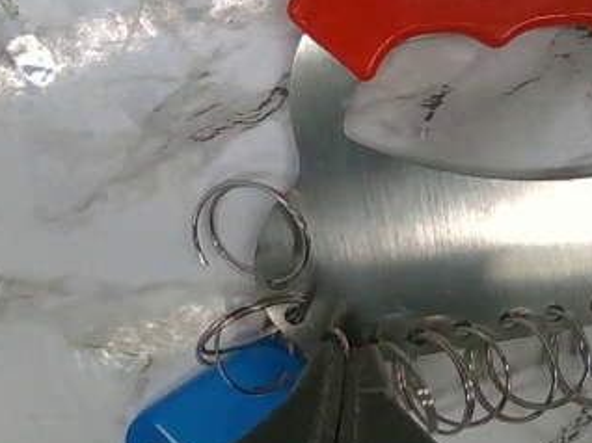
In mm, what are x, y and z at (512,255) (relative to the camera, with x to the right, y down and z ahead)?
(46, 7, 151)

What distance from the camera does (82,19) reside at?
0.477ft

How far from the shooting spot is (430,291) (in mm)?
155

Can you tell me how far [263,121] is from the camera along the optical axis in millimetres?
149

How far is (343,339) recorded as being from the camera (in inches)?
6.08

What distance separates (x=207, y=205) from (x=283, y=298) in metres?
0.025

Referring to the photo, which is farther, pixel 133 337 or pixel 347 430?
pixel 133 337

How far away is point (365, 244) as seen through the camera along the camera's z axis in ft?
0.501

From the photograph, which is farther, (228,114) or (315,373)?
(228,114)

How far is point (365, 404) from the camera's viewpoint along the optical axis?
10.5 cm

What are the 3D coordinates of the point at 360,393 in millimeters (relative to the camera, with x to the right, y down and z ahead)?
(10, 26, 111)

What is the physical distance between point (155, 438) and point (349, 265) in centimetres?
6.0

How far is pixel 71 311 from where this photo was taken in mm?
163

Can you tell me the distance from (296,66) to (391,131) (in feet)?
0.074

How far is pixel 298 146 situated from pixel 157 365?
0.059m

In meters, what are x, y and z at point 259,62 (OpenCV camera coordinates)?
(-0.007, -0.031, 0.145)

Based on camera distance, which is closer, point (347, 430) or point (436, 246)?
point (347, 430)

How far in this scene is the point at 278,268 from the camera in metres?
0.156

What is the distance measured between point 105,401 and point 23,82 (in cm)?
7.1

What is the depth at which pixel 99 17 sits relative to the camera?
14.5 centimetres

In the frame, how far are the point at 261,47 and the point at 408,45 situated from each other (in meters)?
0.028

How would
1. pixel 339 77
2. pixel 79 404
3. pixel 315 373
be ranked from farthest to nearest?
pixel 79 404 > pixel 339 77 > pixel 315 373

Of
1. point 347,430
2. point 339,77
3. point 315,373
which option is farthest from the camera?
point 339,77
